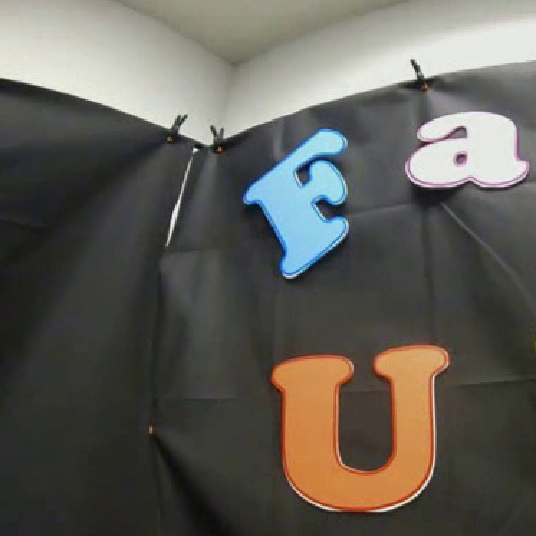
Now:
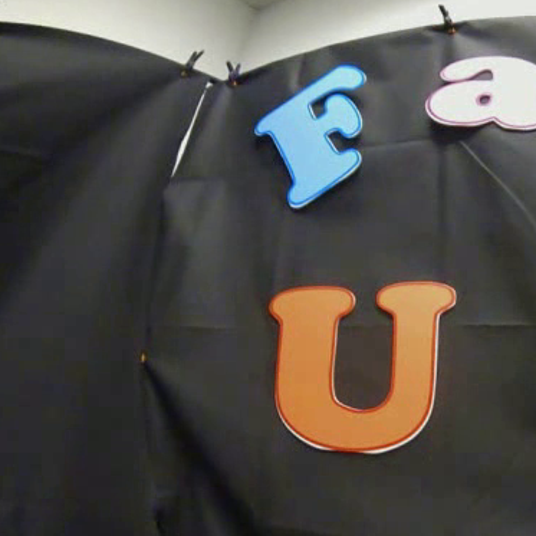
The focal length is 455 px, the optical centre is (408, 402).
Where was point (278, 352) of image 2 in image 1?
[282, 421]
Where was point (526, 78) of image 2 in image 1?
[499, 133]
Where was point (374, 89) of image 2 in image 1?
[355, 153]
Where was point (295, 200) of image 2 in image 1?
[288, 271]
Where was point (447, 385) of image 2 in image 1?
[446, 443]
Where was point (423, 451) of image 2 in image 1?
[428, 506]
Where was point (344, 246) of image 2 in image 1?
[338, 313]
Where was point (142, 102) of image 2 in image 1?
[132, 170]
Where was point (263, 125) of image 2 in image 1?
[251, 194]
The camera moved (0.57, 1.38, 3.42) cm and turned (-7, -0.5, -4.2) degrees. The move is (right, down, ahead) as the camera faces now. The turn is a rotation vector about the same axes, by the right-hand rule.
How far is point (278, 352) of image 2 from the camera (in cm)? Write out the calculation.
In image 1: (282, 421)
Lens distortion: too large to triangulate
Depth ≈ 69.3 cm
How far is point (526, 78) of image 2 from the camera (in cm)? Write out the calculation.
In image 1: (499, 133)
Lens distortion: too large to triangulate
Depth ≈ 53.8 cm
